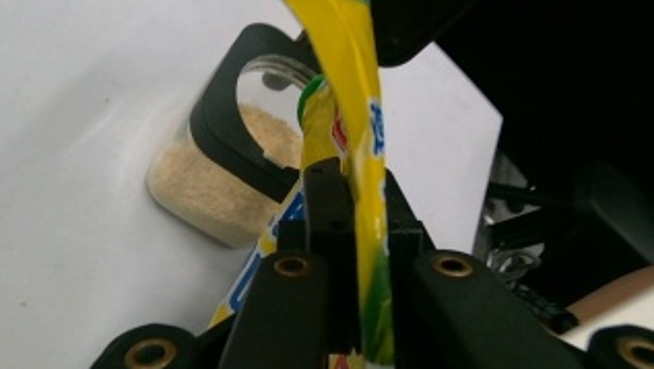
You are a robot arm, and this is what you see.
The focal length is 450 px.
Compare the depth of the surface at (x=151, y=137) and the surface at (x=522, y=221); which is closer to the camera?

surface at (x=151, y=137)

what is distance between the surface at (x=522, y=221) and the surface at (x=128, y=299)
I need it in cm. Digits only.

153.6

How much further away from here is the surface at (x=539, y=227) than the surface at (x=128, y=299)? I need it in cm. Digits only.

129.0

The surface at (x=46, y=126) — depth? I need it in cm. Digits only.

20.7

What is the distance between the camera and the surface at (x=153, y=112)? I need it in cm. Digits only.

24.5

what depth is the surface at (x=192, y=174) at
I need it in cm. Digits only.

19.8

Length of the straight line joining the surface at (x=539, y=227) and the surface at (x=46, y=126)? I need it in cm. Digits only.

153.6

